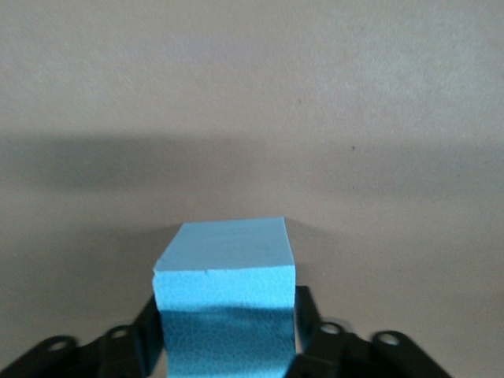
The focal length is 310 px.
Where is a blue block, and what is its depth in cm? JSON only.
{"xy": [224, 279], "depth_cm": 11.6}
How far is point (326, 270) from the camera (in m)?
0.18
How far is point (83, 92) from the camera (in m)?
0.16
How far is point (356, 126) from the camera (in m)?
0.16
